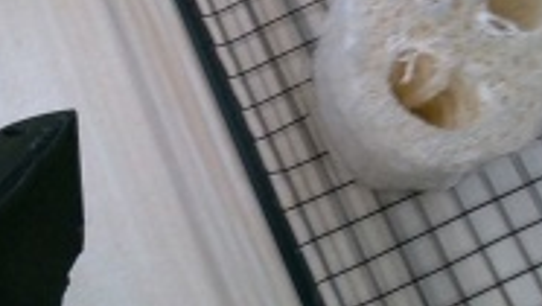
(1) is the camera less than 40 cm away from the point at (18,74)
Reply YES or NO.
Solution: YES.
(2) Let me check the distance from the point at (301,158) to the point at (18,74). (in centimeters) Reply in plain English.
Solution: The point at (18,74) lies at a distance from the point at (301,158) of about 11.4 cm.
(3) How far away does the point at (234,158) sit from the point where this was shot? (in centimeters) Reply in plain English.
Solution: In this image, the depth of the point at (234,158) is roughly 23.3 cm.
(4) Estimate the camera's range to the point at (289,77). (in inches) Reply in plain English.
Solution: In this image, the depth of the point at (289,77) is roughly 9.3 in.
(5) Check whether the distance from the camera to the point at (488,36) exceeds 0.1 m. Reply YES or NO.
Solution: YES.
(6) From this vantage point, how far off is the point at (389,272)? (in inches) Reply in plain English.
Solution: The estimated depth of the point at (389,272) from the camera is 8.9 in.
